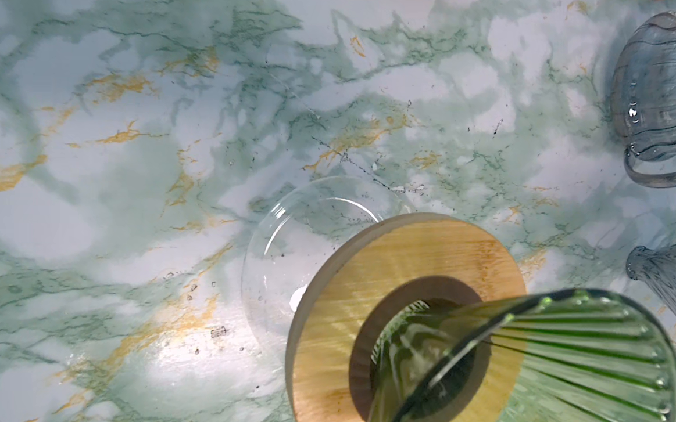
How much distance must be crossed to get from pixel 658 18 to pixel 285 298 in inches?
13.34

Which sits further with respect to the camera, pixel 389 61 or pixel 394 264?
pixel 389 61

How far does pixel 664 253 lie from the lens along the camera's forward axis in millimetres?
318

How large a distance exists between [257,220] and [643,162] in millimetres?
307

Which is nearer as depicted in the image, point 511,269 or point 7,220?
point 511,269

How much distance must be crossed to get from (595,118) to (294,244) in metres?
0.263

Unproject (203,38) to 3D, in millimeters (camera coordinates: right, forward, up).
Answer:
(-69, 215, 84)

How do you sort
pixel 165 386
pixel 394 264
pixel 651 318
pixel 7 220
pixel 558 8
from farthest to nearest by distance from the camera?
pixel 558 8 > pixel 165 386 > pixel 7 220 > pixel 394 264 > pixel 651 318

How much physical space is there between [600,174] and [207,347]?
334 mm

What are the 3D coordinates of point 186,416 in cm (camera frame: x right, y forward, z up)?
(-9.1, 24.2, -11.8)

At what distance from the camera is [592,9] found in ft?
0.956

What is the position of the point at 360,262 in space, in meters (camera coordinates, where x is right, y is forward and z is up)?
(0.008, 0.127, -0.016)

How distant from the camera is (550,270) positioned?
1.048 ft

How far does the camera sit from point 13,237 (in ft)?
0.667

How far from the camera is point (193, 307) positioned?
23.4 cm

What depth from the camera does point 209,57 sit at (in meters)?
0.217

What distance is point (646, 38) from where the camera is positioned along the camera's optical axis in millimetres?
282

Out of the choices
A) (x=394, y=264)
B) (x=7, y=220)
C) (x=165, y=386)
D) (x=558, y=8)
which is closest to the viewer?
(x=394, y=264)

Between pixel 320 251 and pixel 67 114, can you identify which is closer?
pixel 67 114

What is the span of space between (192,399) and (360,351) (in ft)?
0.519

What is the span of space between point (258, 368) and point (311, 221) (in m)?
0.095

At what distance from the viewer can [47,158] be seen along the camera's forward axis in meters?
0.203

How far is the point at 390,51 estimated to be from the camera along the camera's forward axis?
0.811 ft
